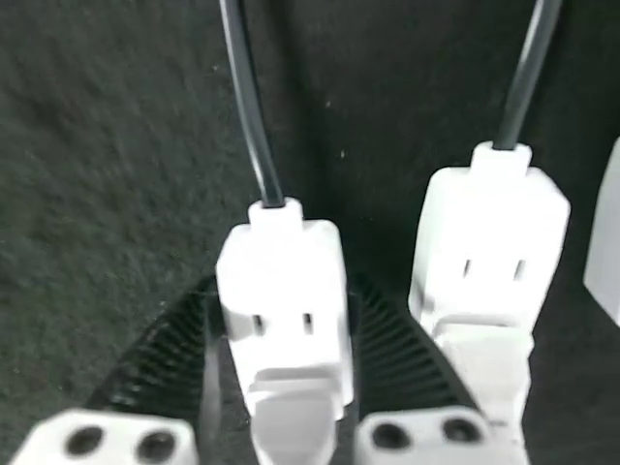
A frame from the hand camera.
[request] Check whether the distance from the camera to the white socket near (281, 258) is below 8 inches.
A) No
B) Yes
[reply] B
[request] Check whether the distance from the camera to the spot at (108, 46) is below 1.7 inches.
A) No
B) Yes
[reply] A
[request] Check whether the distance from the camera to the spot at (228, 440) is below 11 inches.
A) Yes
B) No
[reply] A
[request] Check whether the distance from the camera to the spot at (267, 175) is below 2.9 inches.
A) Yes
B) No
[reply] B
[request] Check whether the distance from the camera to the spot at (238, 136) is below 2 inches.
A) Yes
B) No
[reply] B
